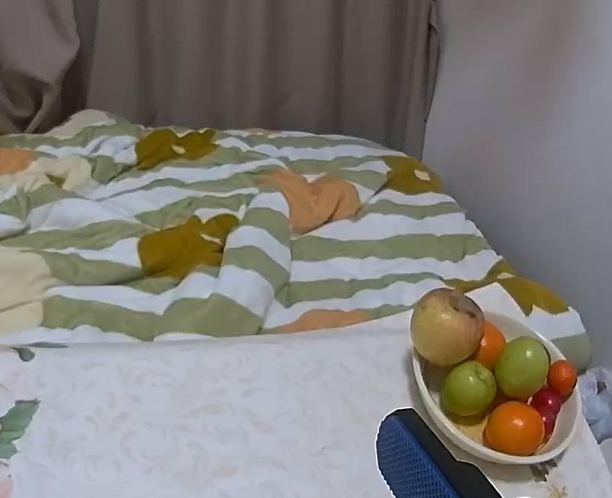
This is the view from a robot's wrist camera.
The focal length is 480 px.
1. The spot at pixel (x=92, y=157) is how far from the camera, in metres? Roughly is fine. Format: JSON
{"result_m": 1.06}
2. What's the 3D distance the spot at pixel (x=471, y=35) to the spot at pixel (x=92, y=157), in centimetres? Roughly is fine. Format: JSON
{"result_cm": 110}
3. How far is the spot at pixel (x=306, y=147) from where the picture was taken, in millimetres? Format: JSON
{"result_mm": 1343}
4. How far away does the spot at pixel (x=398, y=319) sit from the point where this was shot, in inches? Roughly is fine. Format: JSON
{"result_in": 22}
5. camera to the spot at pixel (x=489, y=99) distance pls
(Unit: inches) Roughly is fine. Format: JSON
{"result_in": 48}
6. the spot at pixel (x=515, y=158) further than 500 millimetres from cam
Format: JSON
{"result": true}
